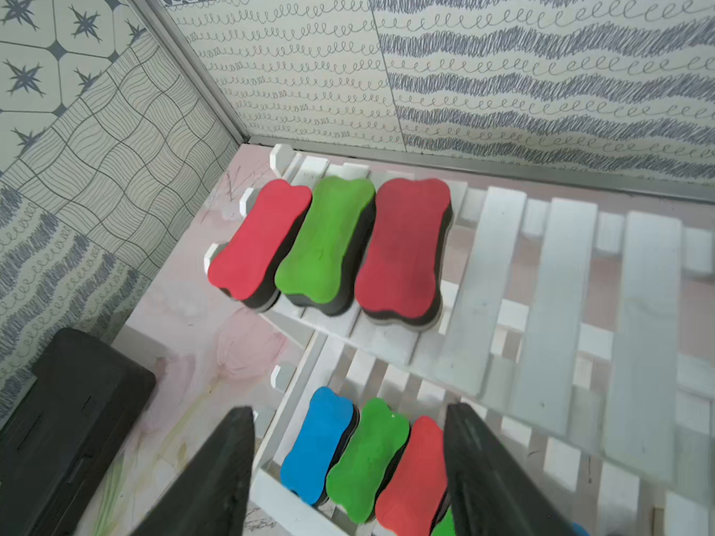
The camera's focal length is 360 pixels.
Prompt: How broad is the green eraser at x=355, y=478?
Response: Close to 3.2 centimetres.

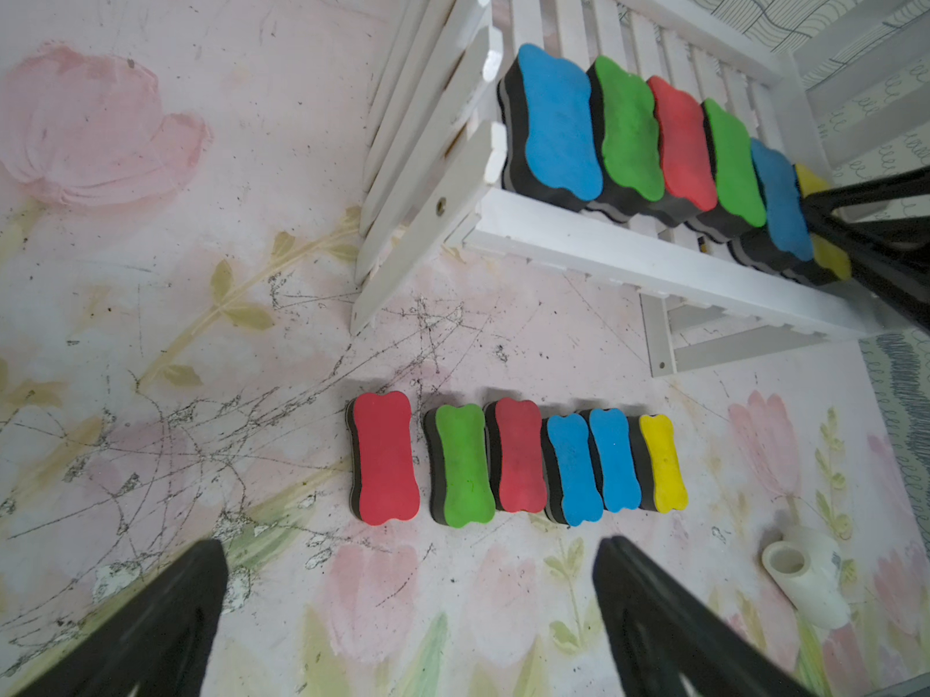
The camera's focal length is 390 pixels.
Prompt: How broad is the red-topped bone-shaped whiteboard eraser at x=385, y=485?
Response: Close to 3.5 centimetres.

